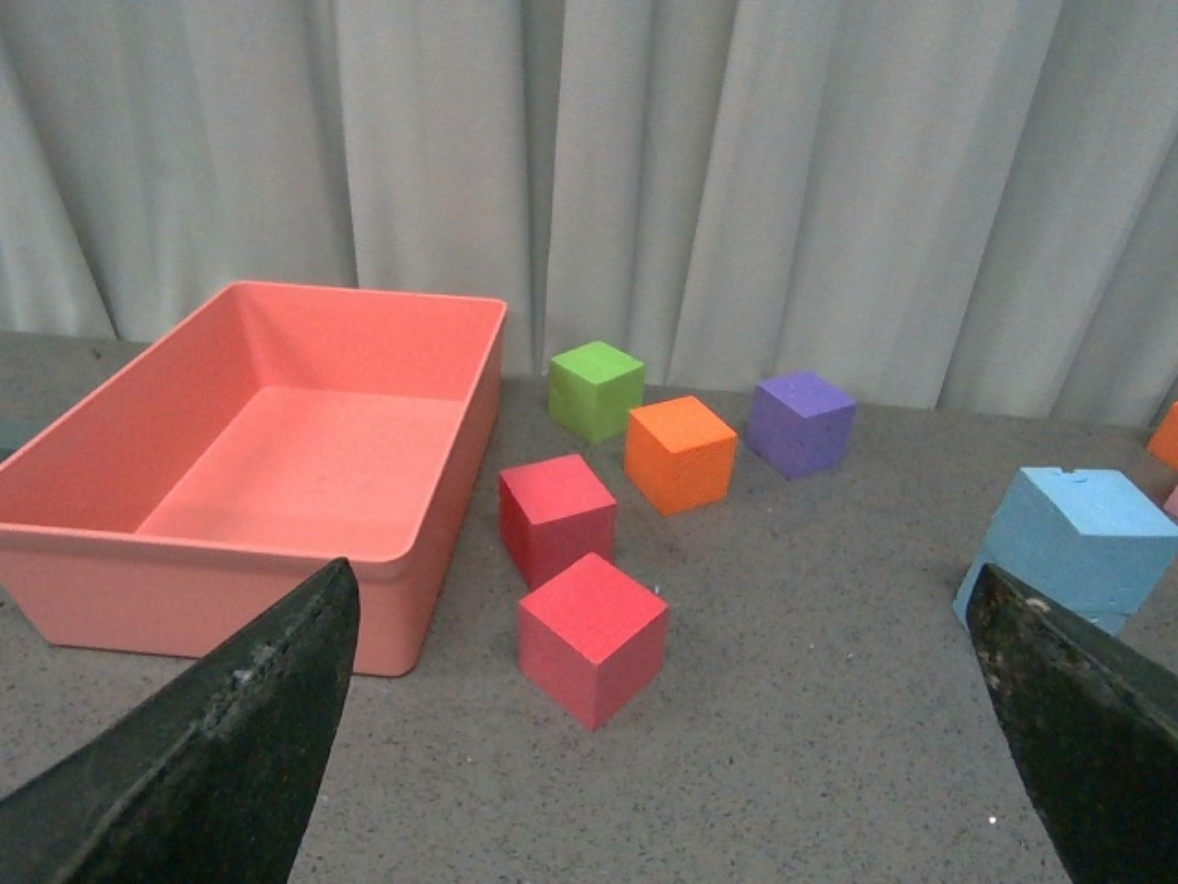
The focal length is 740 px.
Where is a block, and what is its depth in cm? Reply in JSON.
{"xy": [591, 625], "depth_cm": 39.1}
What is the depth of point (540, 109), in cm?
61.4
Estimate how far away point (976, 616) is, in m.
0.098
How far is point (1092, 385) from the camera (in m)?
0.717
